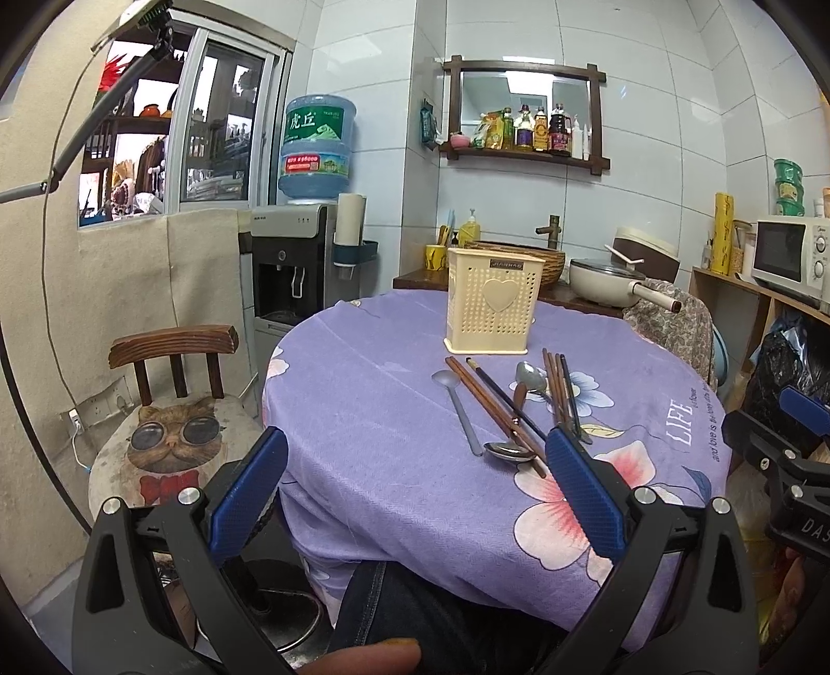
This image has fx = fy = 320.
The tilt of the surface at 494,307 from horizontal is 86°.
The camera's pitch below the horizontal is 21°.
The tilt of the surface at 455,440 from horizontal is 0°.
